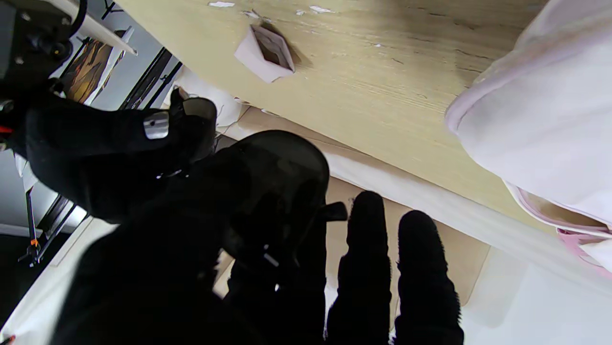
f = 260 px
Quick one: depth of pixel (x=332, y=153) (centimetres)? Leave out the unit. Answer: 63
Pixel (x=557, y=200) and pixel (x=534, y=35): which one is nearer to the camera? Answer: pixel (x=534, y=35)
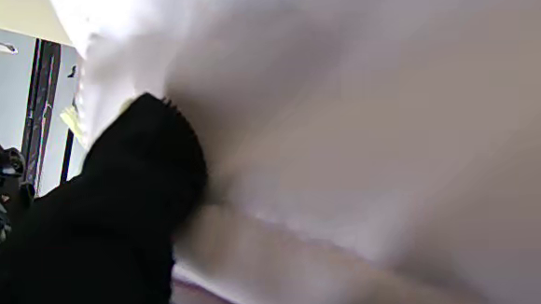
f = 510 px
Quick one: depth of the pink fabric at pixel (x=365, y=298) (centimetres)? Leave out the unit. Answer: 9
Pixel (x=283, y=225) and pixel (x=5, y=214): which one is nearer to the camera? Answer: pixel (x=283, y=225)
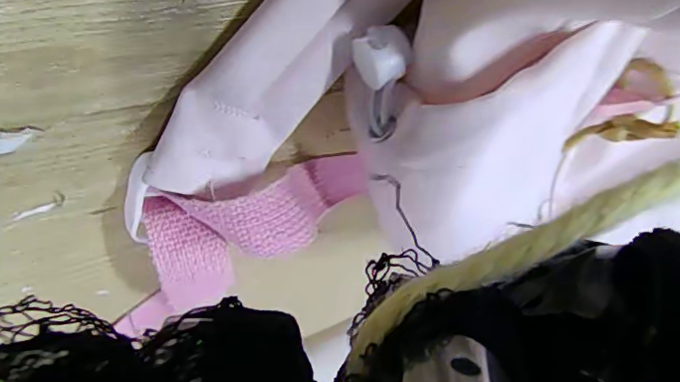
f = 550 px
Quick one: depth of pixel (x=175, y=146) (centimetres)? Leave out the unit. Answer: 18
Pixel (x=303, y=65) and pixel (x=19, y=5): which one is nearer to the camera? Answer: pixel (x=19, y=5)
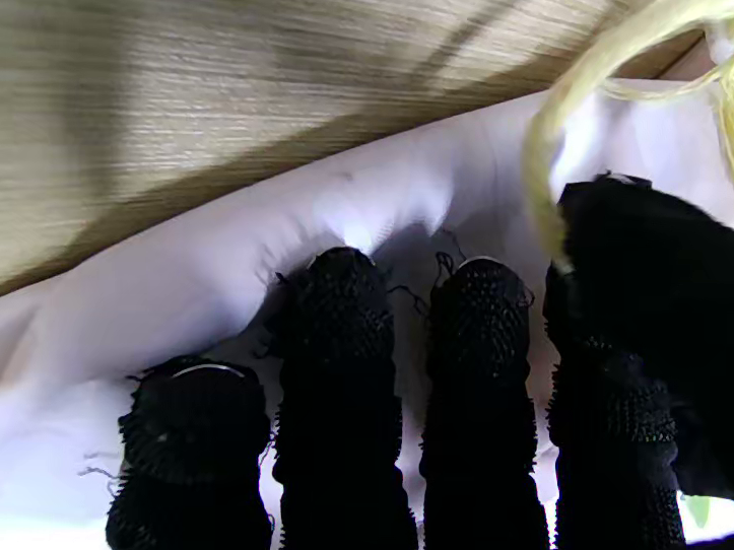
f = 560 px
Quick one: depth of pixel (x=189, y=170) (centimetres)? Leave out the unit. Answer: 9
